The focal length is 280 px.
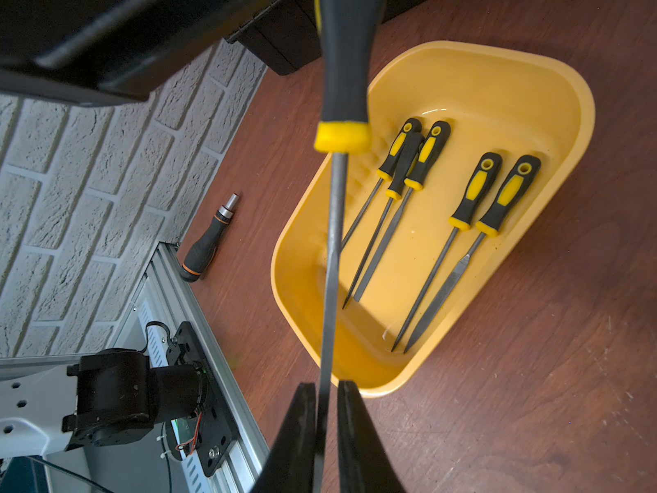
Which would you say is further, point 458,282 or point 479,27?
point 479,27

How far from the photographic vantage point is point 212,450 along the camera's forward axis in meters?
0.342

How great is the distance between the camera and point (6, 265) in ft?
1.479

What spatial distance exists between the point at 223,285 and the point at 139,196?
0.244m

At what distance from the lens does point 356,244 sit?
0.947 feet

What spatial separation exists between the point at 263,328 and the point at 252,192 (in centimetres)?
19.4

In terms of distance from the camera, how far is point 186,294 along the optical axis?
478 millimetres

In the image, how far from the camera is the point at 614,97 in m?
0.191

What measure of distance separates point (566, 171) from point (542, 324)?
0.324ft

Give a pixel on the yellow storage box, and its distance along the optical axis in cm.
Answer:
(582, 110), 15.2 cm

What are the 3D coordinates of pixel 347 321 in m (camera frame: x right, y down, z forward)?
(0.019, 0.069, 0.276)

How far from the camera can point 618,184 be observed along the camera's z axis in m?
0.182

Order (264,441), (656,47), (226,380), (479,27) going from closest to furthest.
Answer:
(656,47)
(479,27)
(264,441)
(226,380)

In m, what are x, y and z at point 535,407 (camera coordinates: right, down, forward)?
(0.139, 0.100, 0.186)

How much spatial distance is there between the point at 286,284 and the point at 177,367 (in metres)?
0.223

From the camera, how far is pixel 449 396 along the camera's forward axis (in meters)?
0.216

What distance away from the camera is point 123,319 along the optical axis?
61.5cm

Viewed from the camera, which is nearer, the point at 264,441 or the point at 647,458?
the point at 647,458

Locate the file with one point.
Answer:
[337, 179]
